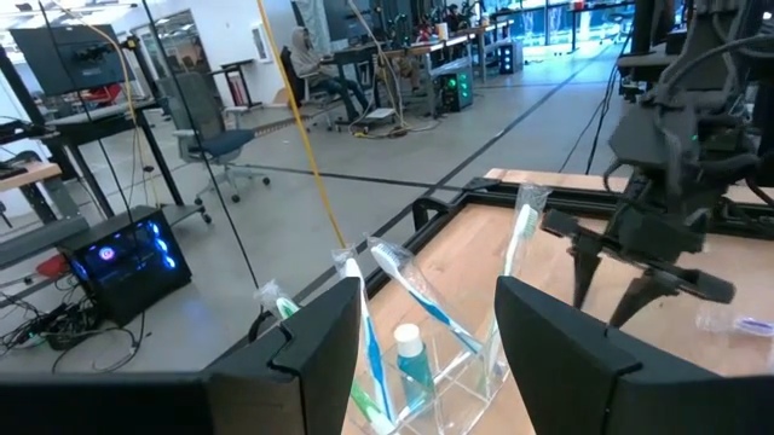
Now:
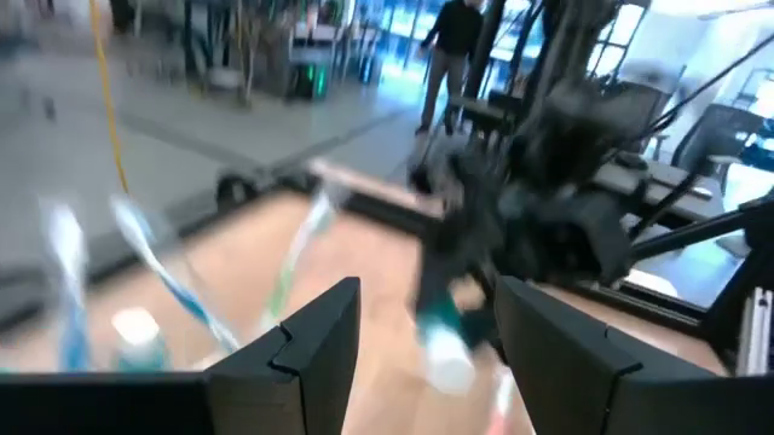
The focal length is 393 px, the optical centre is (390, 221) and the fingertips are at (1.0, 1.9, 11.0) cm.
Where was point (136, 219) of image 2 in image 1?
[382, 249]
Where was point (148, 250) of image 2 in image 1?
[397, 272]
